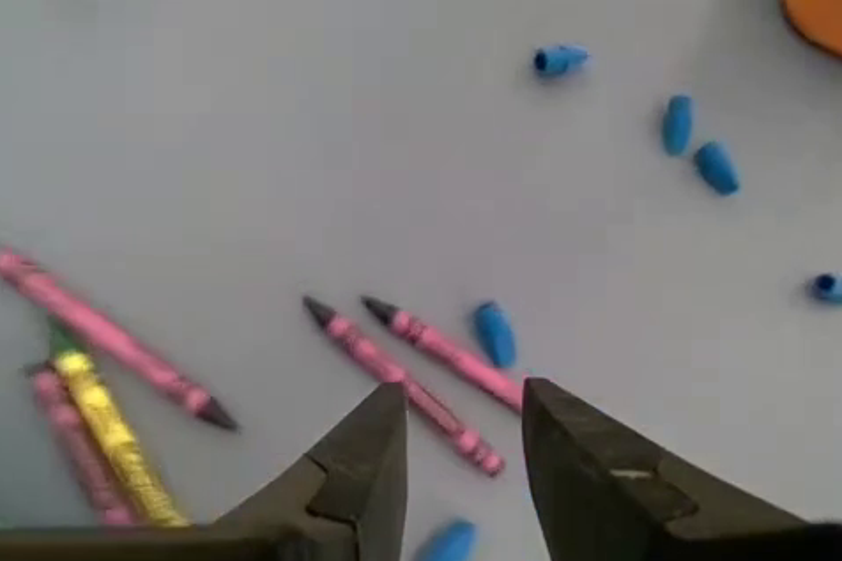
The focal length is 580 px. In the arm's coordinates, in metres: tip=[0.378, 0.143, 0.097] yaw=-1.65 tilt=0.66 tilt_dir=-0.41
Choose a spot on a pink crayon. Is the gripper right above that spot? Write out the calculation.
Pink crayon: pixel (379, 363)
Going straight down, the gripper lands at: (367, 438)
Offset right in the image ≈ 0.003 m
Offset up in the image ≈ 0.026 m
Image right, in the arm's axes = (cos(yaw), sin(yaw)) = (cos(-1.65), sin(-1.65)) = (-0.079, -0.997)
Image up, in the arm's axes = (-sin(yaw), cos(yaw)) = (0.997, -0.079)
Move = offset right × image right + offset up × image up = 0.003 × (-0.079, -0.997) + 0.026 × (0.997, -0.079) = (0.026, -0.005) m
New position = tip + move = (0.378, 0.143) + (0.026, -0.005) = (0.404, 0.138) m
Length of the move = √(0.026² + (-0.005)²) = 0.026 m
Lined up (within 0.02 m)? 0.026 ≥ 0.02, so no
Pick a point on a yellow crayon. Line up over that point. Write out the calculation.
Yellow crayon: pixel (115, 439)
Going straight down, the gripper lands at: (367, 438)
Offset right in the image ≈ -0.080 m
Offset up in the image ≈ -0.001 m
Image right, in the arm's axes = (cos(yaw), sin(yaw)) = (cos(-1.65), sin(-1.65)) = (-0.079, -0.997)
Image up, in the arm's axes = (-sin(yaw), cos(yaw)) = (0.997, -0.079)
Move = offset right × image right + offset up × image up = -0.080 × (-0.079, -0.997) + (-0.001) × (0.997, -0.079) = (0.005, 0.080) m
New position = tip + move = (0.378, 0.143) + (0.005, 0.080) = (0.383, 0.223) m
Length of the move = √(0.005² + 0.080²) = 0.080 m
Lined up before the move (within 0.02 m)? 0.080 ≥ 0.02, so no
